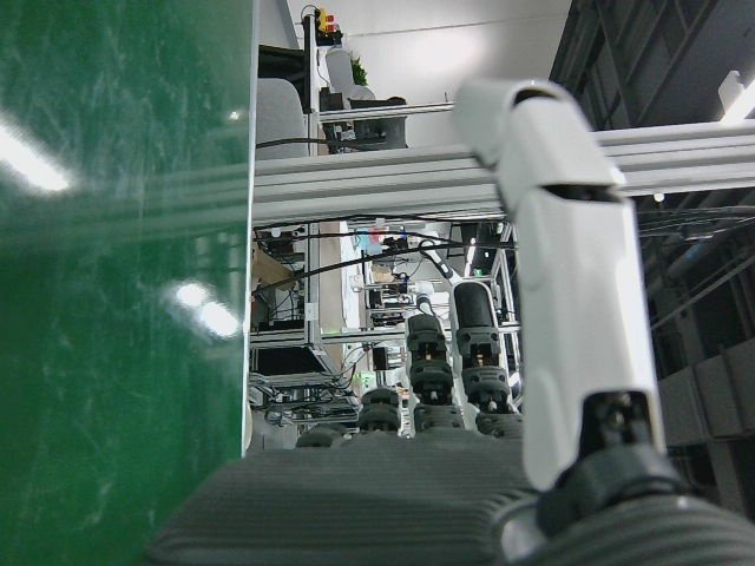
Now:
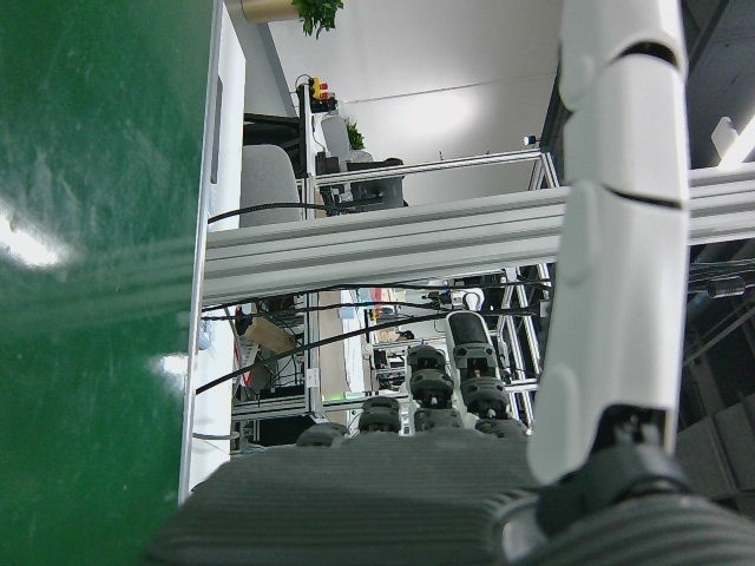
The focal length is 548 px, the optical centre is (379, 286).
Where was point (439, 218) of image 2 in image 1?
[443, 159]
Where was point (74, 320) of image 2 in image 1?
[173, 222]
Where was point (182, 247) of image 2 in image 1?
[232, 173]
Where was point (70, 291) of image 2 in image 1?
[170, 201]
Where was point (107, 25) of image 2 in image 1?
out of view
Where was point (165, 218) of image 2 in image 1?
[221, 149]
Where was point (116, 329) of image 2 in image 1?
[195, 233]
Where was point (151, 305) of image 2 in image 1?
[214, 219]
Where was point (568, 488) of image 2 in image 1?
on the gripper
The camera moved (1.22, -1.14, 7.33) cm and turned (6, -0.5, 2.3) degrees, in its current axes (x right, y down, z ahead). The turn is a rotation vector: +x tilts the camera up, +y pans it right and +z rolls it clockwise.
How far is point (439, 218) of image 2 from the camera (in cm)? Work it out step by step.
Same point in image 1: (443, 159)
Lens distortion: small
Without the rotation = (443, 159) rotated by (-6, 0.5, -2.3) degrees = (443, 216)
Shift in x = 443 − 439 = 4 px, too small to triangulate
Depth ≈ 48.3 cm
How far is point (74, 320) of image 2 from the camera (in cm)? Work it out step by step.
Same point in image 1: (173, 222)
Lens distortion: small
Without the rotation = (173, 222) rotated by (-6, 0.5, -2.3) degrees = (178, 288)
Shift in x = 178 − 74 = 104 px
Pixels from centre = 178 − 379 = -201 px
Depth = (focal length × move right − pixels from centre × move ahead) / shift = (548 × 1.22 − (-201) × 7.33) / 104 = (668.56 − (-1473.33)) / 104 = 2141.89 / 104 = 20.6 cm
